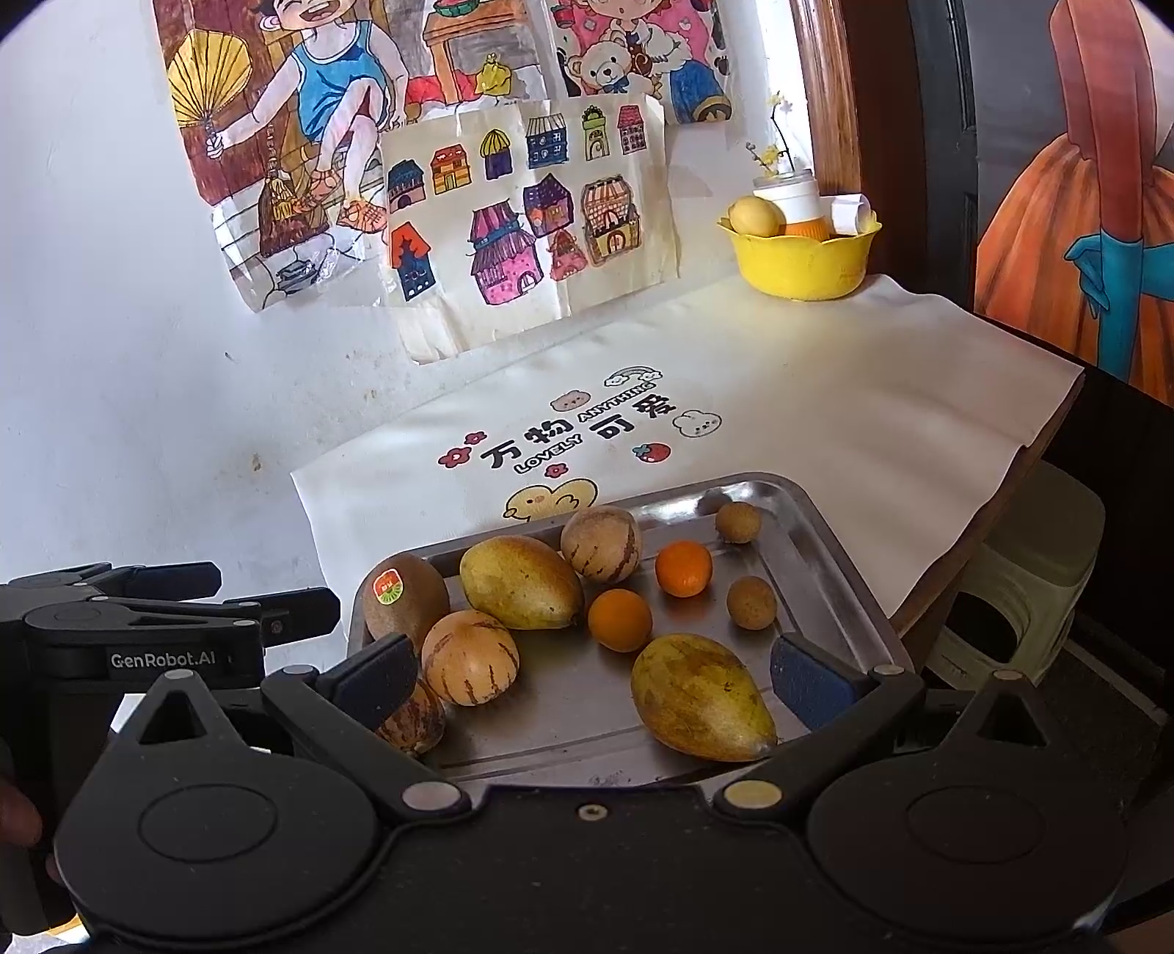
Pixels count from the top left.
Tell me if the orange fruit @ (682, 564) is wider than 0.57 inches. Yep.
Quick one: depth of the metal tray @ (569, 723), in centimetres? 26.8 centimetres.
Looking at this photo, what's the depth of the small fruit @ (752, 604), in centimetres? 28.4 centimetres.
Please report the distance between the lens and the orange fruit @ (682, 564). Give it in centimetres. 30.8 centimetres.
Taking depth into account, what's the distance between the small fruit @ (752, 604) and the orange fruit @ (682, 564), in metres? 0.046 metres.
